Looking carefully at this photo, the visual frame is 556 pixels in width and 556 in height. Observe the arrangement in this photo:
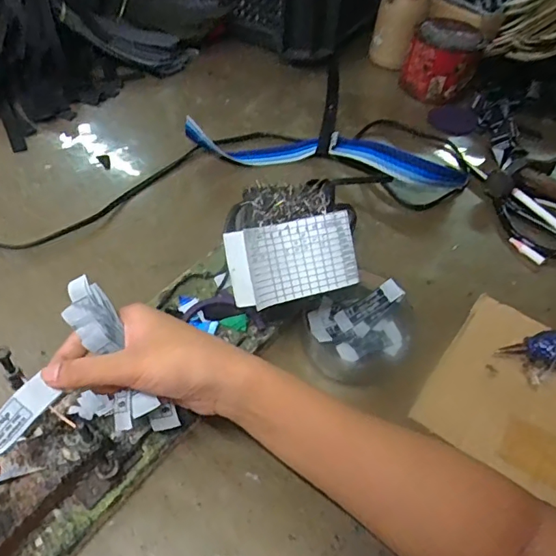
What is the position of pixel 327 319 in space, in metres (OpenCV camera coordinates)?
(0.047, 0.039, 0.457)

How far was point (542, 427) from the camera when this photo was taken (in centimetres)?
41.2

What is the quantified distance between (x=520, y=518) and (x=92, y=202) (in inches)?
19.46

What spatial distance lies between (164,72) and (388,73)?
0.37m

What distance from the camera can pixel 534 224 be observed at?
57.1cm

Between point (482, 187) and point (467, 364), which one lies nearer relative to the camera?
point (467, 364)

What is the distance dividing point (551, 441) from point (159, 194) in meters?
0.46

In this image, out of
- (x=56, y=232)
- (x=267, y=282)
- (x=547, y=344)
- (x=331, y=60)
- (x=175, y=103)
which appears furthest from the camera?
(x=331, y=60)

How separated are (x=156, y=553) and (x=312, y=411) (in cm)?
15.1

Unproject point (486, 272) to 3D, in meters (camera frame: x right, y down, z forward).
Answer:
(0.221, -0.006, 0.520)

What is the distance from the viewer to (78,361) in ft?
0.95

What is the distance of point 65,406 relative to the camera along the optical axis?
0.38 m

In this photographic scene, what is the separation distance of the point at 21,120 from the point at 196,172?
10.02 inches

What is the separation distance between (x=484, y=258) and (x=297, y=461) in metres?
0.34

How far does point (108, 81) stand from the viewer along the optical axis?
0.71 m

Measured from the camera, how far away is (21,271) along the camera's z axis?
48.5cm

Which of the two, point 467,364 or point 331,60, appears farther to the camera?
point 331,60

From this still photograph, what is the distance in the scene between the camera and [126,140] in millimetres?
629

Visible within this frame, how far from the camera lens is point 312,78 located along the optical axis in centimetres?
75.6

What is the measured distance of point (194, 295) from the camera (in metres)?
0.45

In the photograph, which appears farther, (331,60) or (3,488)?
(331,60)

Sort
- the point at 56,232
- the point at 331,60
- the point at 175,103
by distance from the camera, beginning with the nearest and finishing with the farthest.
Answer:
1. the point at 56,232
2. the point at 175,103
3. the point at 331,60

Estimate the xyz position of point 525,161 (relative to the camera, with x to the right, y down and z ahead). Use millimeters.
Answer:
(321, -152, 635)
